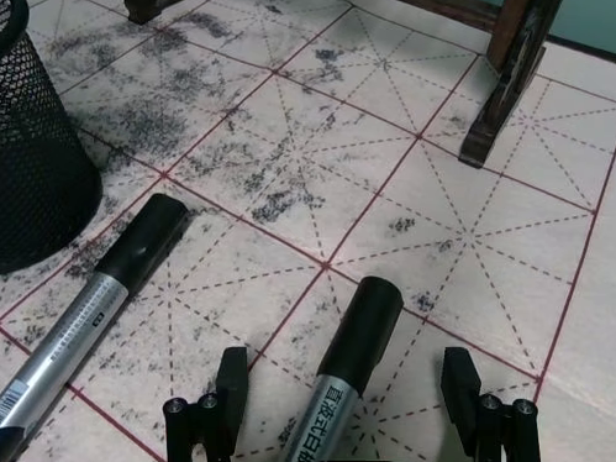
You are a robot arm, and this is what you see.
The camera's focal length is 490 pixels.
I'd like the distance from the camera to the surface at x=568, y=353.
Somewhere near 194mm.
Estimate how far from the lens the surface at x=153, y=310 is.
208mm or so.
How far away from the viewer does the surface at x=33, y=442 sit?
The camera is 177mm from the surface at x=33, y=442.
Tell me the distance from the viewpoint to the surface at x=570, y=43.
329mm from the camera.
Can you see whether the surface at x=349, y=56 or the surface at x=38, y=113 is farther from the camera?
The surface at x=349, y=56.
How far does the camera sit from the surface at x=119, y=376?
Approximately 192mm.
